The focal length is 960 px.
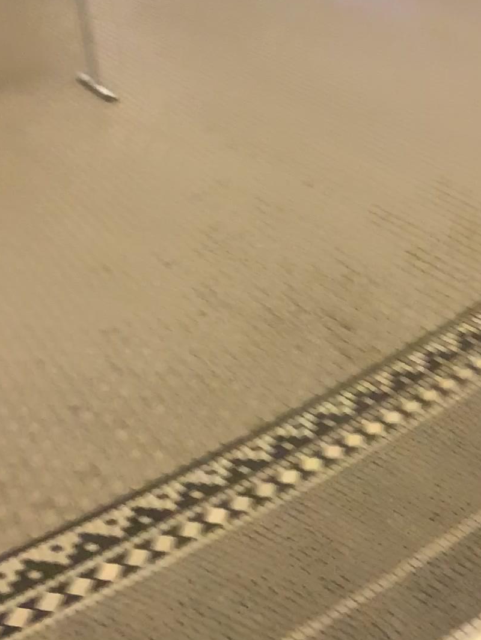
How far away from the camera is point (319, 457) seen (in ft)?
6.99

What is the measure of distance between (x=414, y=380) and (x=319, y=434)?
11.8 inches

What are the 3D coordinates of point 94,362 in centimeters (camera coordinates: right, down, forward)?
(-38, 11, 250)

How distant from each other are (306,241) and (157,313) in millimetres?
557

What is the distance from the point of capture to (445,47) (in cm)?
436

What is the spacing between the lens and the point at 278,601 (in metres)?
1.81

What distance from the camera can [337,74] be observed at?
13.7ft

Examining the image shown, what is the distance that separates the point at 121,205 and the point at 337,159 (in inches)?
31.4

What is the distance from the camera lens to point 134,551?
194 centimetres

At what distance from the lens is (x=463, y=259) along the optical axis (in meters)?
2.77

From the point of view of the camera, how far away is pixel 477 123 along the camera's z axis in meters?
3.59

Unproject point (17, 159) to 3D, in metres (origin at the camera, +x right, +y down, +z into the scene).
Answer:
(-0.86, -0.62, 3.66)

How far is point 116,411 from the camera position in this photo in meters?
2.32

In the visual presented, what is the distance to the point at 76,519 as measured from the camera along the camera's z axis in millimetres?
2027

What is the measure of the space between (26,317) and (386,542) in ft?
4.20

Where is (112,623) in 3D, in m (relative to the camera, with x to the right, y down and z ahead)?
(-0.24, 0.56, 1.80)
